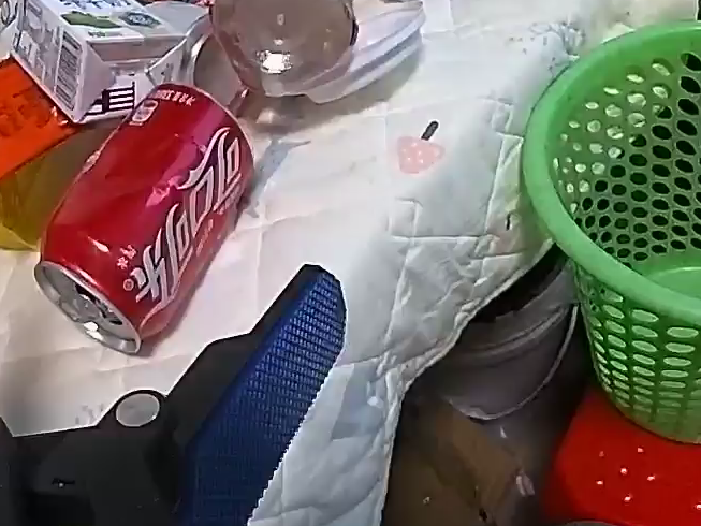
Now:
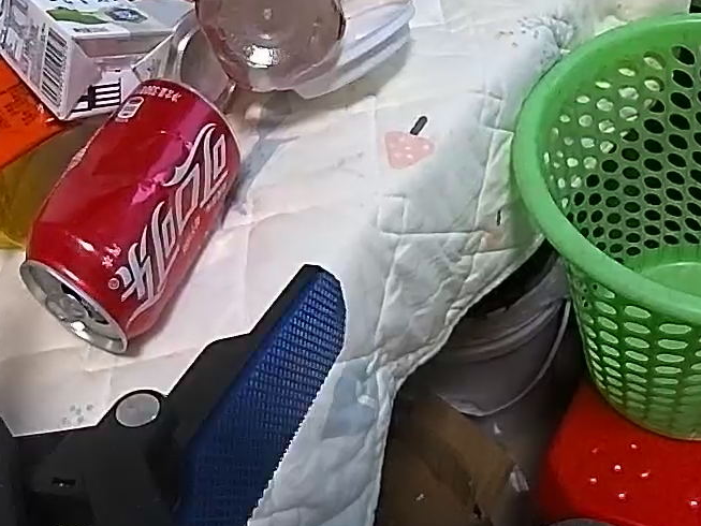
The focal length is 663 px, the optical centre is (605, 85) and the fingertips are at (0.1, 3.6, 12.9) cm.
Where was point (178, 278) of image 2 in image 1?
[191, 280]
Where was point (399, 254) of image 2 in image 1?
[410, 258]
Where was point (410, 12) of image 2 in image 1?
[421, 18]
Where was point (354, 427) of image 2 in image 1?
[363, 429]
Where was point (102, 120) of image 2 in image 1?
[116, 124]
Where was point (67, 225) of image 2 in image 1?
[81, 227]
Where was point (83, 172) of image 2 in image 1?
[97, 175]
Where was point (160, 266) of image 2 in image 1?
[174, 268]
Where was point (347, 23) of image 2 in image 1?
[359, 28]
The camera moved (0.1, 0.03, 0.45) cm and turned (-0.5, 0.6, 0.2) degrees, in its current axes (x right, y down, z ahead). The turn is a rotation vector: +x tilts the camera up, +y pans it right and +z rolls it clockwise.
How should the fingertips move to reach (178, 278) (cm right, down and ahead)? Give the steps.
Match in image 1: (191, 280)
Lens distortion: too large to triangulate
Estimated depth ≈ 22.5 cm
Right of the camera ≈ -17.8 cm
Down from the camera ≈ 8.0 cm
Offset = (right, down, depth) - fingertips = (-17.8, 8.0, 22.5) - (0.1, 3.6, 12.9) = (-17.9, 4.4, 9.6) cm
Between the fingers? no
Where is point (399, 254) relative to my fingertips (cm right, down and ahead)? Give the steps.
Match in image 1: (410, 258)
Lens distortion: too large to triangulate
Estimated depth ≈ 30.0 cm
Right of the camera ≈ -9.9 cm
Down from the camera ≈ 8.1 cm
Offset = (right, down, depth) - fingertips = (-9.9, 8.1, 30.0) - (0.1, 3.6, 12.9) = (-10.0, 4.5, 17.1) cm
Between the fingers? no
